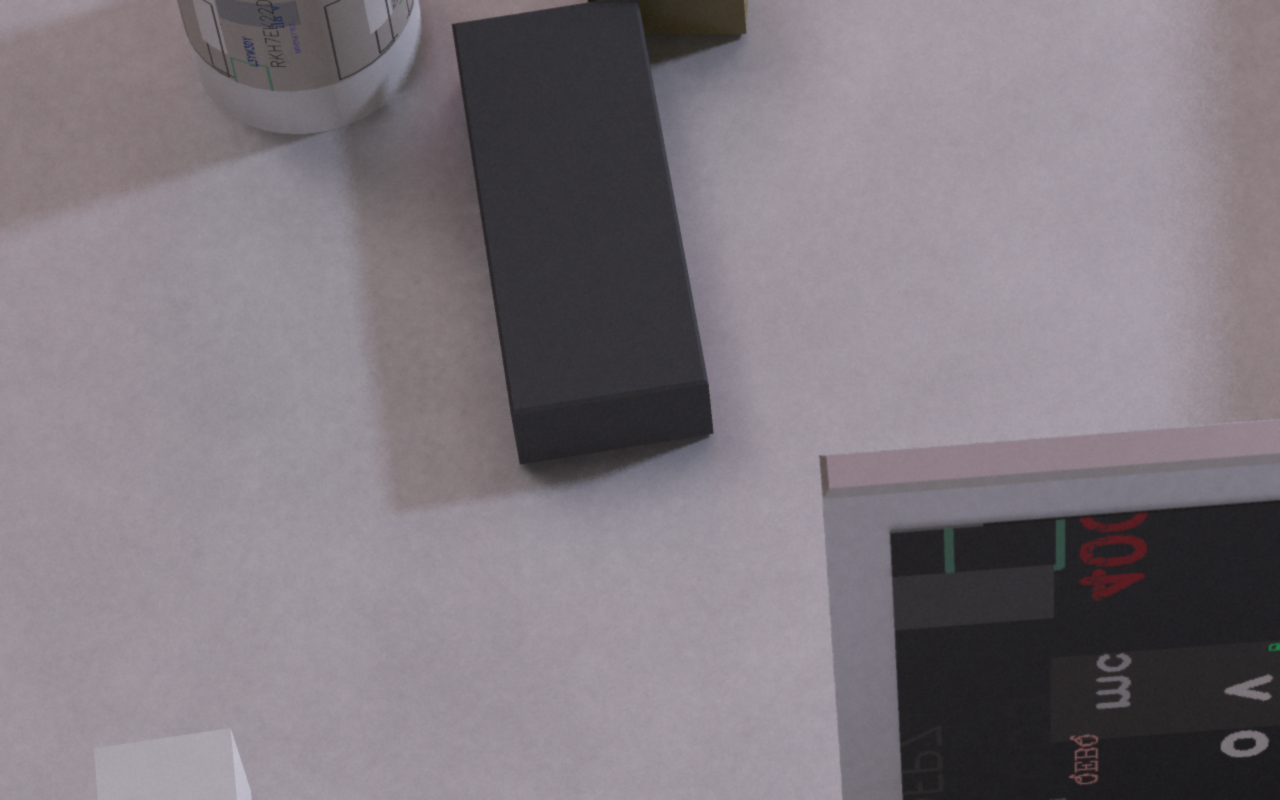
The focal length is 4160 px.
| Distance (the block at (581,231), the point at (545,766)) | 11.2 centimeters |
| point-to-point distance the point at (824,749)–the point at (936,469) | 22.0 centimeters |
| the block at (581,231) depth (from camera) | 83.4 centimeters |
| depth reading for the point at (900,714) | 61.3 centimeters |
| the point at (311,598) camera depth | 81.5 centimeters |
